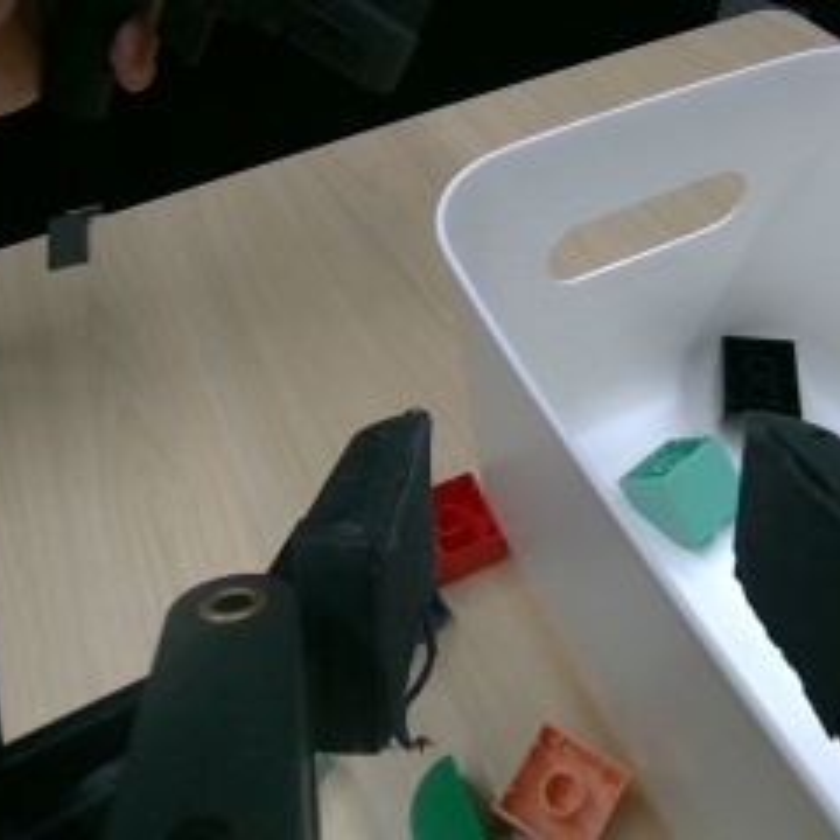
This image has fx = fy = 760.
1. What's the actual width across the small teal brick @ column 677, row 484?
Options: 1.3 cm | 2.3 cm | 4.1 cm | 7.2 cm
4.1 cm
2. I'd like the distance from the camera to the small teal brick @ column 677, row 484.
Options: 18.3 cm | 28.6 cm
28.6 cm
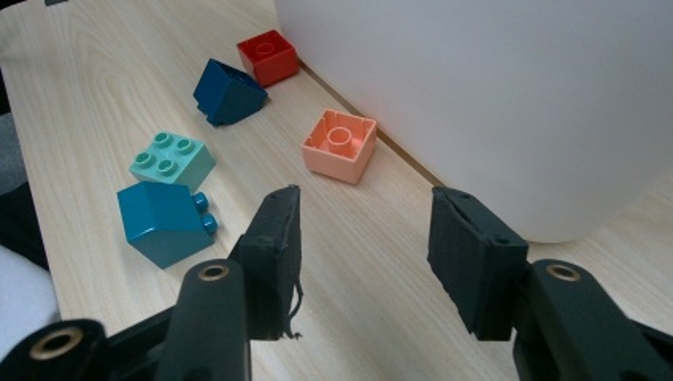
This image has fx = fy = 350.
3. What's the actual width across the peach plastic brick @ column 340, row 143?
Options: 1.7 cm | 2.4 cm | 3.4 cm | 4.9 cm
3.4 cm
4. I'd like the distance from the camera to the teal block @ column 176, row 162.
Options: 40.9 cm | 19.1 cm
19.1 cm
